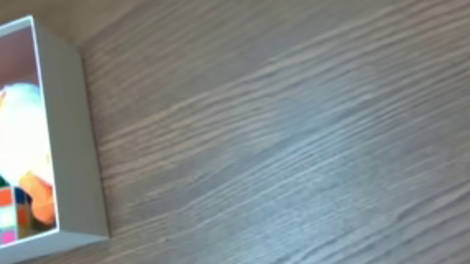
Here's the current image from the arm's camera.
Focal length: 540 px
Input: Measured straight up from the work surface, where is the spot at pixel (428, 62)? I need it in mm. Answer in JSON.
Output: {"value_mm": 0}
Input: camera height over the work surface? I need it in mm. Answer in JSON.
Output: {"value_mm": 455}
